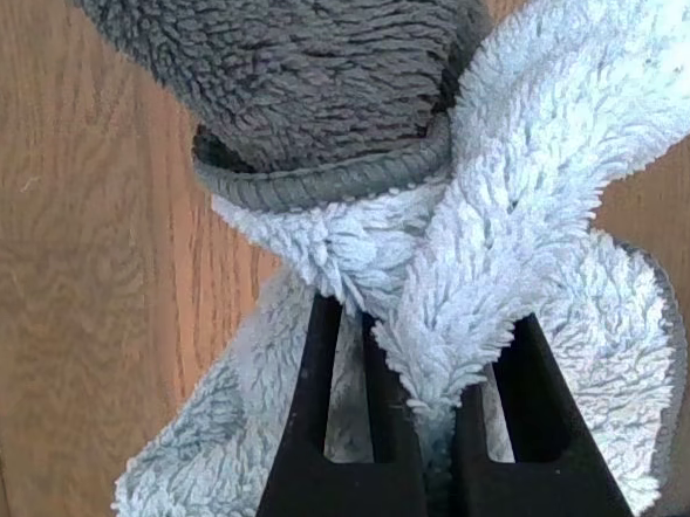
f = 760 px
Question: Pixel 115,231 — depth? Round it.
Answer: Its depth is about 0.49m.

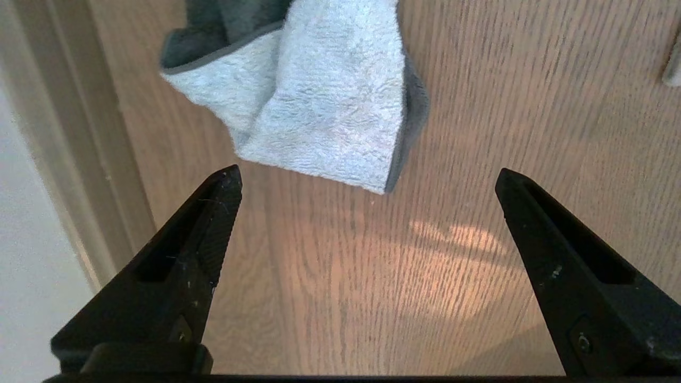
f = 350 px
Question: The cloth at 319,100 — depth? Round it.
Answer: Its depth is about 0.23m.

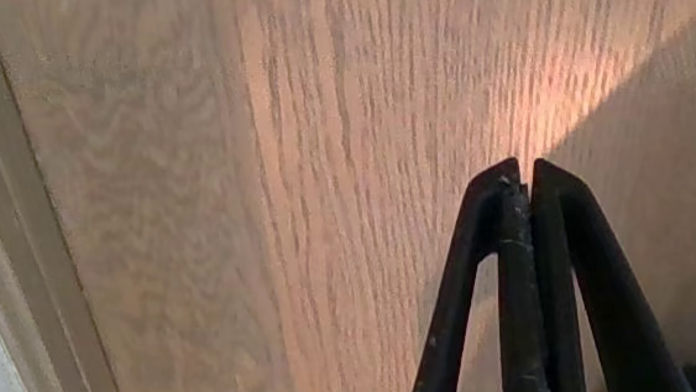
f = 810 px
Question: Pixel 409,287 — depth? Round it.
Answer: Its depth is about 0.55m.

